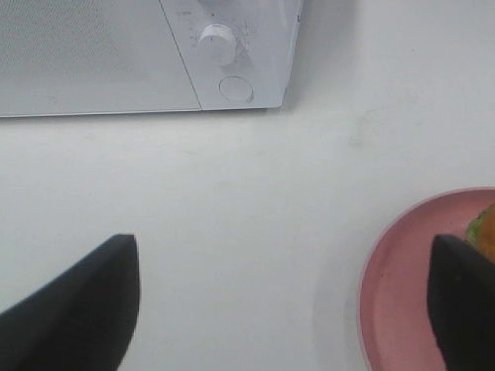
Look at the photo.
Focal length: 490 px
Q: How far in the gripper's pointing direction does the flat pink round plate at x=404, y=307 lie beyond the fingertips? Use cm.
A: about 20.5 centimeters
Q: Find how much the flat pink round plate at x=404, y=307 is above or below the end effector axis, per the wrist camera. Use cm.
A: 18.2 centimeters down
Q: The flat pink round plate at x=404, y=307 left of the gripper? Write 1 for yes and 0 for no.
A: 0
